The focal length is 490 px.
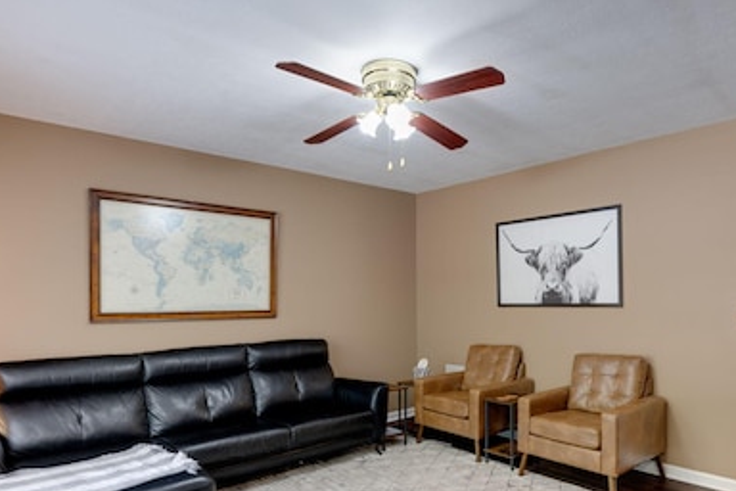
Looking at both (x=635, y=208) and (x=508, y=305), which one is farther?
(x=508, y=305)

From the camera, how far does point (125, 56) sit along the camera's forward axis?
2754 millimetres

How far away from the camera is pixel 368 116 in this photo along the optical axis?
2.63m

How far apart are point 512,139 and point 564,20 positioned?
1.59 metres

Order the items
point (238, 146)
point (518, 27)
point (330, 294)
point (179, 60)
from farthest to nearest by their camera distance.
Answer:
point (330, 294)
point (238, 146)
point (179, 60)
point (518, 27)

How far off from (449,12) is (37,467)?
316 centimetres

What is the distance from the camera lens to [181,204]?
13.7 ft

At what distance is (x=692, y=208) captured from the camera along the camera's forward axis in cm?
335

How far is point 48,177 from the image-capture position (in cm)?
372

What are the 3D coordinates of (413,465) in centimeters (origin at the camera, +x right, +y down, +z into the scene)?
(38, 178, 373)

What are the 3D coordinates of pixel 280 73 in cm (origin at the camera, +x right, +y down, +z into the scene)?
(-44, -89, 283)

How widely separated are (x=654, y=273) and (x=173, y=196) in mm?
3826

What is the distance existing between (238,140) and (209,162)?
523 mm

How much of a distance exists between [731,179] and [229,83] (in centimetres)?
327

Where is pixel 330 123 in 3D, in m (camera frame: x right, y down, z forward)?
(-0.23, -0.81, 3.57)

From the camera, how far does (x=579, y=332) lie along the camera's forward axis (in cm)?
399

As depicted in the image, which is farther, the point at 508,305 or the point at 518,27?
the point at 508,305

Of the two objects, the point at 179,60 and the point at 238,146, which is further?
the point at 238,146

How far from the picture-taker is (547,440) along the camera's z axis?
10.6ft

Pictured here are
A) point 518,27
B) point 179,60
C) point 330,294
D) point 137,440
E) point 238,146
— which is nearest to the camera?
point 518,27

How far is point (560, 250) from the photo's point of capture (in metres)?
4.20

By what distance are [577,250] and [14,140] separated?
4.20 metres

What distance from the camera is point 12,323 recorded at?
348cm
